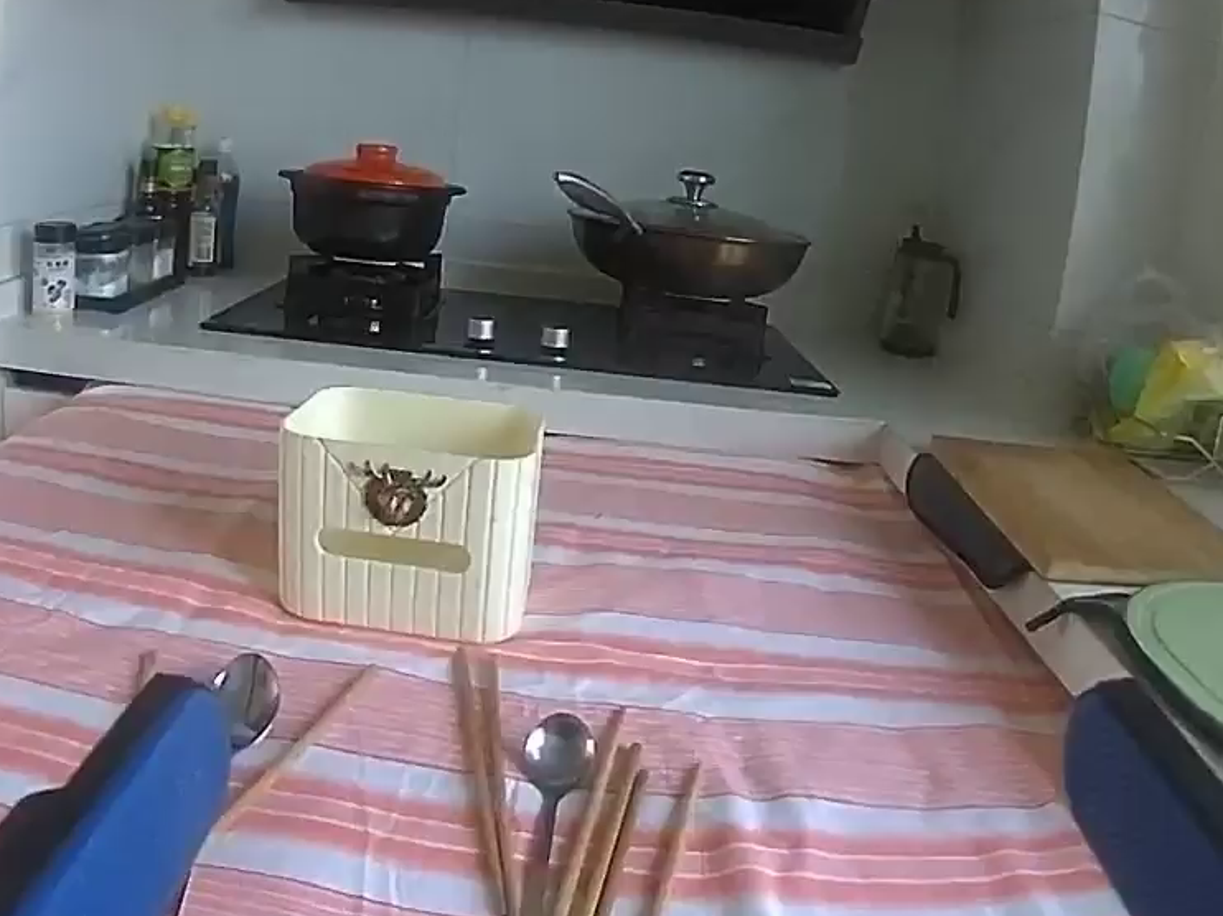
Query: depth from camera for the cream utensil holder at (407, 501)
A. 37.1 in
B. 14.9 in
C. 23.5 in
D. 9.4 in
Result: C
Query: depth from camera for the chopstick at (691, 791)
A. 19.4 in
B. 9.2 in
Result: A
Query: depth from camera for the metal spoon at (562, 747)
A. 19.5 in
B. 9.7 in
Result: A
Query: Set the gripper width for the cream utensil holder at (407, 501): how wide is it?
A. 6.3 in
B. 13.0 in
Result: A
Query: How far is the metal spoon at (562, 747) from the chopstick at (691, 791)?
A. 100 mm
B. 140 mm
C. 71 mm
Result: C
